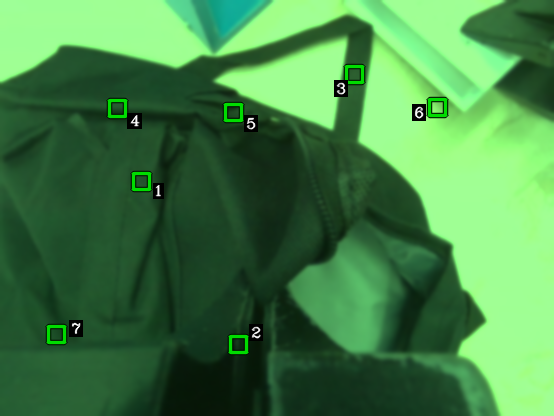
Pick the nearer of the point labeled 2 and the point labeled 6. point labeled 2
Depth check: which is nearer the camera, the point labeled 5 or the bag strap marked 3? point labeled 5
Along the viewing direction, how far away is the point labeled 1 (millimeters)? 300
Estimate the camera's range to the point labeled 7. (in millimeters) 289
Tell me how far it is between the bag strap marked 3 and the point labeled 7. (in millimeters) 347
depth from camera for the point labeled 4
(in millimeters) 304
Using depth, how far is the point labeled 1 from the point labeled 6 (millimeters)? 280
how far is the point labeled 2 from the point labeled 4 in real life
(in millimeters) 283
